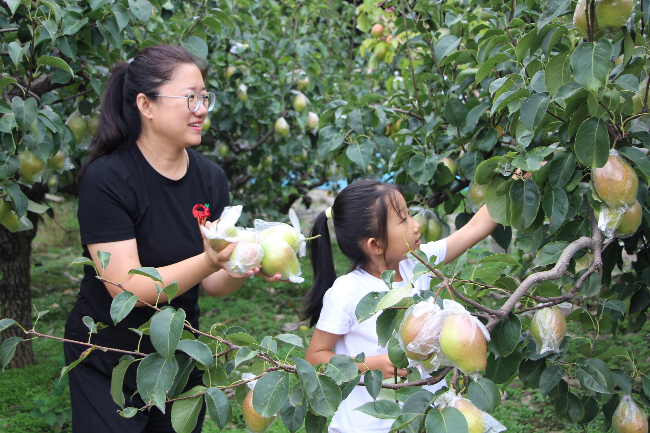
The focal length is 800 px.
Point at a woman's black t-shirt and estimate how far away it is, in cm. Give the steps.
Position in the image: (147, 222)
Endpoints: (96, 351), (188, 150)
Span in pixels = √((188 - 96)² + (351 - 150)²) = 221 px
Actual span ≈ 47.4 cm
Depth = focal length · actual span / span in pixels = 800 · 47.4 / 221 = 171.6 cm
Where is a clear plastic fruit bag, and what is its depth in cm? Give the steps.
Position in the image: (419, 331)
Endpoints: (412, 365), (427, 299)
Span in pixels = √((427 - 412)² + (365 - 299)²) = 68 px
Actual span ≈ 10.5 cm
Depth = focal length · actual span / span in pixels = 800 · 10.5 / 68 = 123.5 cm
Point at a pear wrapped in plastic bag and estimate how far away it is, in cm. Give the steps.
Position in the image: (461, 340)
Endpoints: (449, 299), (473, 377)
Span in pixels = √((473 - 449)² + (377 - 299)²) = 82 px
Actual span ≈ 12.3 cm
Depth = focal length · actual span / span in pixels = 800 · 12.3 / 82 = 120.0 cm
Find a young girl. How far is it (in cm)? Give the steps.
Position in the image: (369, 255)
Endpoints: (330, 431), (396, 187)
Span in pixels = √((396 - 330)² + (431 - 187)²) = 253 px
Actual span ≈ 56.4 cm
Depth = focal length · actual span / span in pixels = 800 · 56.4 / 253 = 178.3 cm
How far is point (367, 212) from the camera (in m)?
1.780
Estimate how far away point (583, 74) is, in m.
1.309
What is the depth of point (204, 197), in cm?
182.7
